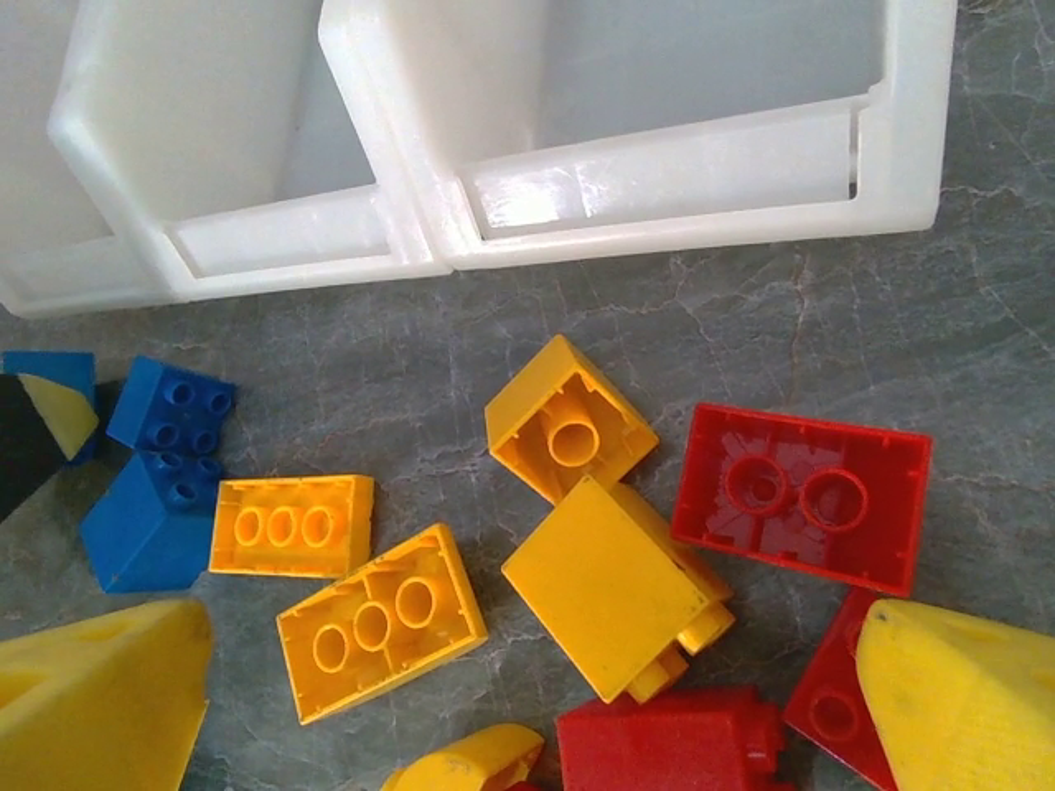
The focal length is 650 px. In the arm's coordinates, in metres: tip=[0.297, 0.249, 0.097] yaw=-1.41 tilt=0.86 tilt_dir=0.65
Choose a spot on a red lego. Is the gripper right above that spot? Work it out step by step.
Red lego: at (818, 498)
Going straight down, the gripper lands at: (648, 613)
Gap right in the picture ≈ 0.034 m
Gap up in the picture ≈ 0.023 m
Picture right, in the arm's axes = (cos(yaw), sin(yaw)) = (cos(-1.41), sin(-1.41)) = (0.160, -0.987)
Picture up, in the arm's axes = (-sin(yaw), cos(yaw)) = (0.987, 0.160)
Move = gap right × picture right + gap up × picture up = 0.034 × (0.160, -0.987) + 0.023 × (0.987, 0.160) = (0.028, -0.030) m
New position = tip + move = (0.297, 0.249) + (0.028, -0.030) = (0.325, 0.219) m
Length of the move = √(0.028² + (-0.030)²) = 0.041 m
Lined up (within 0.02 m)? 0.041 ≥ 0.02, so no
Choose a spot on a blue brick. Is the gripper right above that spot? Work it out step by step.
Blue brick: at (170, 407)
Going straight down, the gripper lands at: (648, 613)
Gap right in the picture ≈ -0.180 m
Gap up in the picture ≈ 0.067 m
Picture right, in the arm's axes = (cos(yaw), sin(yaw)) = (cos(-1.41), sin(-1.41)) = (0.160, -0.987)
Picture up, in the arm's axes = (-sin(yaw), cos(yaw)) = (0.987, 0.160)
Move = gap right × picture right + gap up × picture up = -0.180 × (0.160, -0.987) + 0.067 × (0.987, 0.160) = (0.037, 0.188) m
New position = tip + move = (0.297, 0.249) + (0.037, 0.188) = (0.334, 0.437) m
Length of the move = √(0.037² + 0.188²) = 0.192 m
Lined up (within 0.02 m)? 0.192 ≥ 0.02, so no
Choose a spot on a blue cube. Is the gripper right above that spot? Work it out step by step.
Blue cube: at (71, 369)
Going straight down, the gripper lands at: (648, 613)
Gap right in the picture ≈ -0.254 m
Gap up in the picture ≈ 0.093 m
Picture right, in the arm's axes = (cos(yaw), sin(yaw)) = (cos(-1.41), sin(-1.41)) = (0.160, -0.987)
Picture up, in the arm's axes = (-sin(yaw), cos(yaw)) = (0.987, 0.160)
Move = gap right × picture right + gap up × picture up = -0.254 × (0.160, -0.987) + 0.093 × (0.987, 0.160) = (0.051, 0.266) m
New position = tip + move = (0.297, 0.249) + (0.051, 0.266) = (0.348, 0.515) m
Length of the move = √(0.051² + 0.266²) = 0.271 m
Lined up (within 0.02 m)? 0.271 ≥ 0.02, so no
